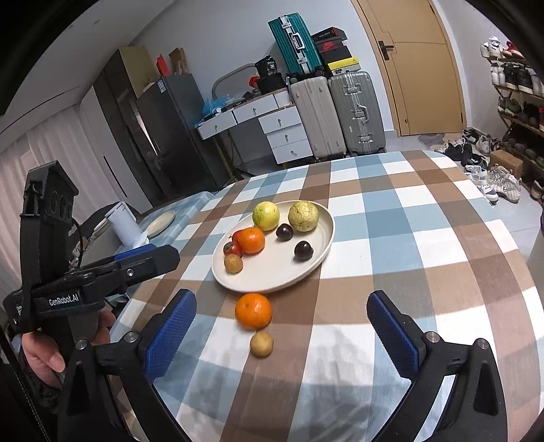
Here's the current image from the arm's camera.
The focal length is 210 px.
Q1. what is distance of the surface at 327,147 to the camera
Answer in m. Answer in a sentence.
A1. The surface at 327,147 sits about 1.62 metres away.

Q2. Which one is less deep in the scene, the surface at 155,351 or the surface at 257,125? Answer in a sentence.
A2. The closer one is the surface at 155,351.

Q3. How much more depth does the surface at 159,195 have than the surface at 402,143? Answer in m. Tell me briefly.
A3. Around 0.88 metres deeper.

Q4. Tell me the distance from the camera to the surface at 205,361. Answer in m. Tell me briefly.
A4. Roughly 0.20 metres from the viewpoint.

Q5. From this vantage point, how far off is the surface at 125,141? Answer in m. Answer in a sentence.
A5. It's about 1.99 metres away.

